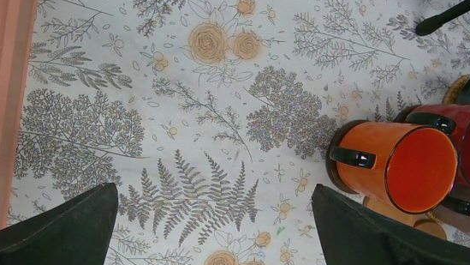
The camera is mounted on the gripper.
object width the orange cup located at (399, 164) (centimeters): 7.8
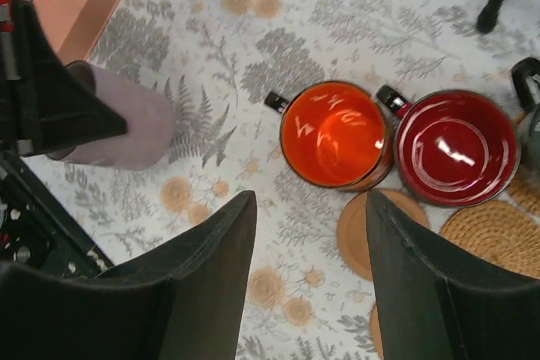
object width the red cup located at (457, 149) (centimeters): 8.7
